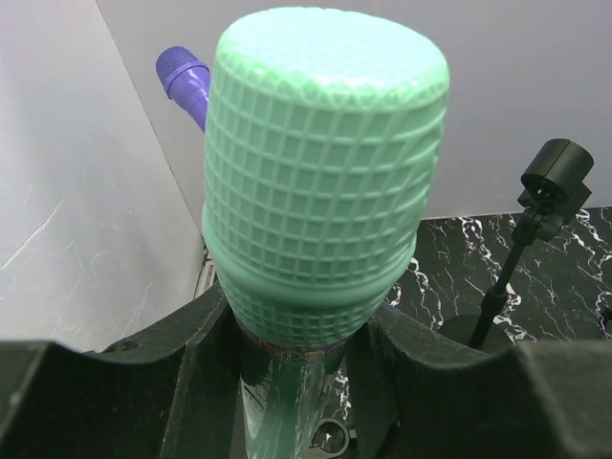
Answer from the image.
Of the point at (362, 78) and the point at (553, 97), nearest the camera position is the point at (362, 78).
Of the green microphone at pixel (325, 191) and the point at (26, 68), nearest the camera position is the green microphone at pixel (325, 191).
Of the point at (611, 252) and the point at (305, 361), nearest the camera position is the point at (305, 361).
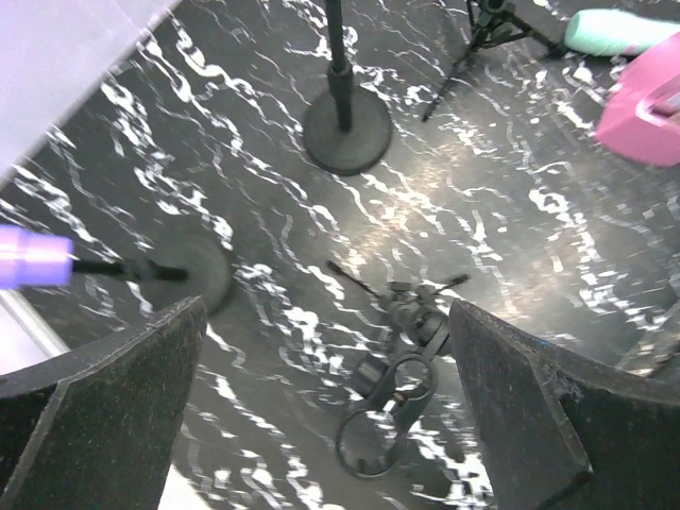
Of the microphone at pixel (31, 258) and the point at (559, 136), nearest the camera position is the microphone at pixel (31, 258).
Of the point at (296, 121) and the point at (504, 447), nearest the camera position is the point at (504, 447).
Of the point at (123, 429) and the point at (499, 313), nearest the camera position is the point at (123, 429).
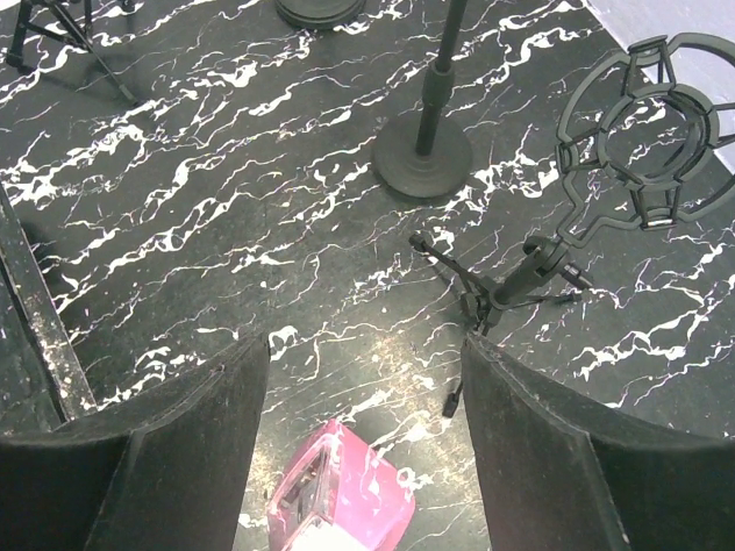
Of the pink holder at pixel (339, 498) and the point at (122, 465), nearest the camera position is the point at (122, 465).
Of the point at (292, 54) and the point at (449, 273), nearest the camera position is the point at (449, 273).
